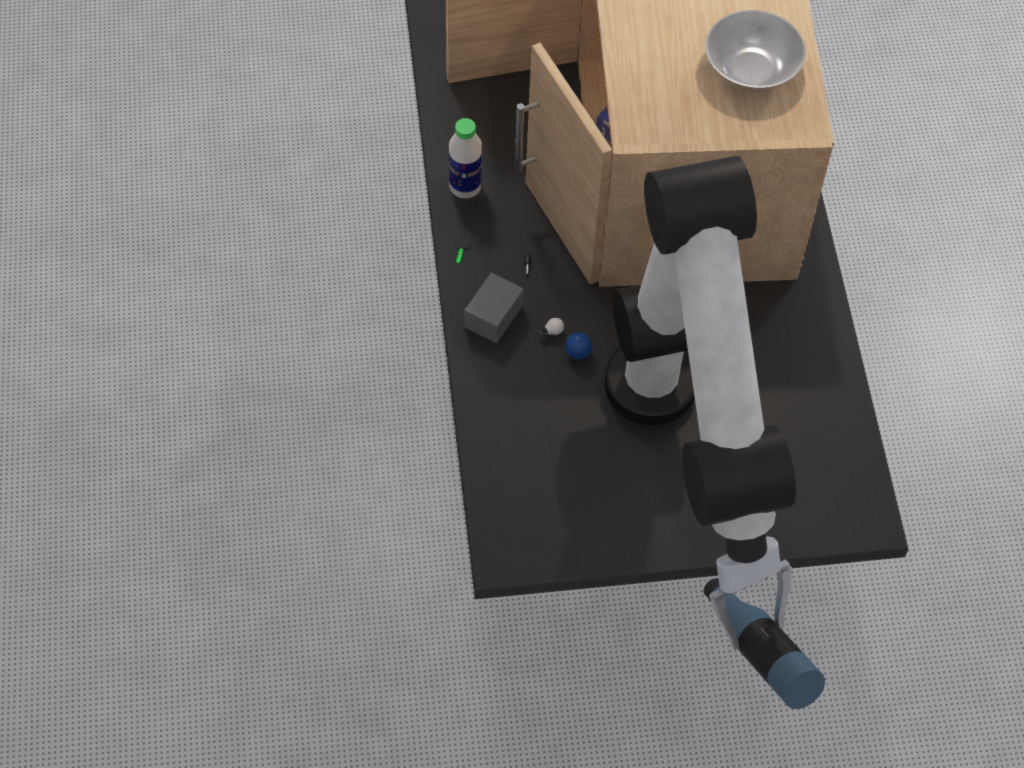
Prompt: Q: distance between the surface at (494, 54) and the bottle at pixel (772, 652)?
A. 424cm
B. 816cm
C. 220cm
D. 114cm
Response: D

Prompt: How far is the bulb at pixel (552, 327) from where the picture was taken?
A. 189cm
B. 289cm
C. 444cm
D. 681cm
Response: B

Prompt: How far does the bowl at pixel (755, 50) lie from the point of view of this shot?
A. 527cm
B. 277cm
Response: B

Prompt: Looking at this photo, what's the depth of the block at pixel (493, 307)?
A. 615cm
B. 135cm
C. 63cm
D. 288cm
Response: D

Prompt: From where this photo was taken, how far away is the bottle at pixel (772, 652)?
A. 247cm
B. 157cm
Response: A

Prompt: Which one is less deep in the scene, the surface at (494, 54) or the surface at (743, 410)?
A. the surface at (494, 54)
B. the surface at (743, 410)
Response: B

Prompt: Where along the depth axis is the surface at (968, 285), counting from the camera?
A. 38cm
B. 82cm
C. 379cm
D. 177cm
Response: C

